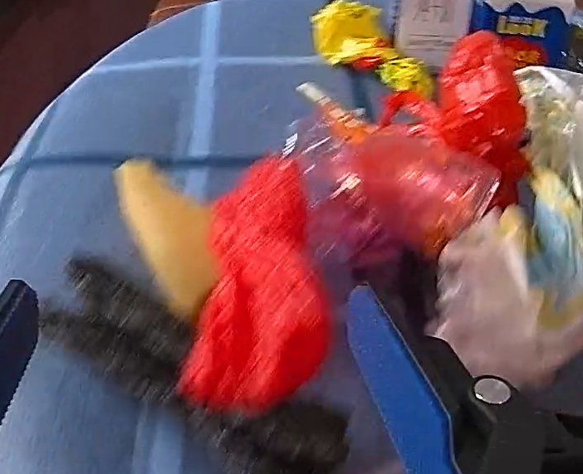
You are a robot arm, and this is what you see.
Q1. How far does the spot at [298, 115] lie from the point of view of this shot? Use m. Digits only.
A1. 0.322

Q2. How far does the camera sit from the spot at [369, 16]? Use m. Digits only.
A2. 0.338

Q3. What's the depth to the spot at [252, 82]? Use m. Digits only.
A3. 0.341

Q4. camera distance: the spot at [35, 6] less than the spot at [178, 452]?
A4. No.

